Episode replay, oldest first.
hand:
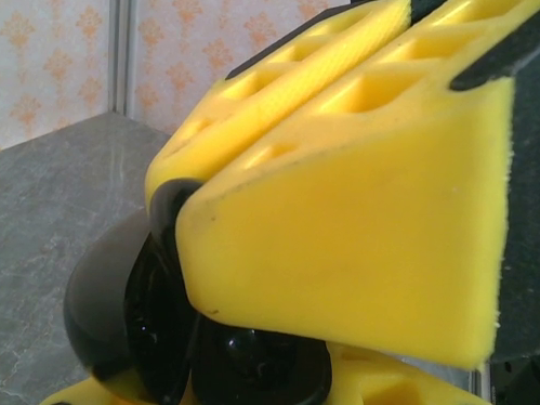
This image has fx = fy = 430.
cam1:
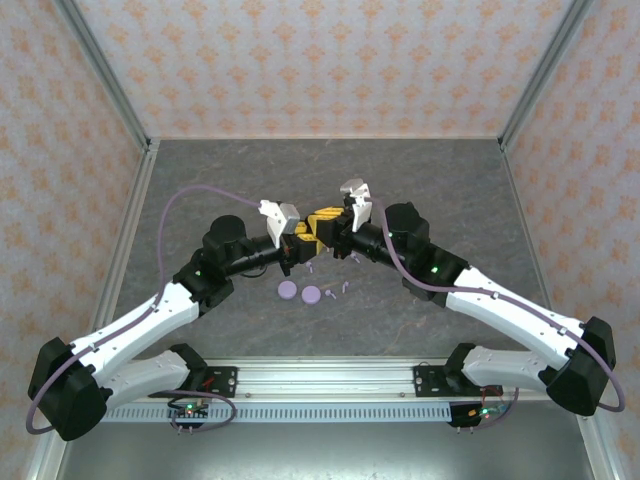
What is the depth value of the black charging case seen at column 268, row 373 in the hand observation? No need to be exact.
6 cm
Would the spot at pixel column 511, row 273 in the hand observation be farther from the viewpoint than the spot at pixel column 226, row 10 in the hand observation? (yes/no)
no
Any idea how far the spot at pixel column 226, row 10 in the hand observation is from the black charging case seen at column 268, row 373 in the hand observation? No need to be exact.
73 cm
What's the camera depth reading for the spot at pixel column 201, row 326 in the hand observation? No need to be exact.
7 cm
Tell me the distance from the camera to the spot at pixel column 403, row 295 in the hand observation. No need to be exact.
5 cm
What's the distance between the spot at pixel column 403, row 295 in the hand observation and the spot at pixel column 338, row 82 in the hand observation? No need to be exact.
3 cm
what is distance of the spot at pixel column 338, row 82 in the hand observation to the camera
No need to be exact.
6 cm
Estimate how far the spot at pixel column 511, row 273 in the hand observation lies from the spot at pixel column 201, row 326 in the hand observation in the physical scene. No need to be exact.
4 cm
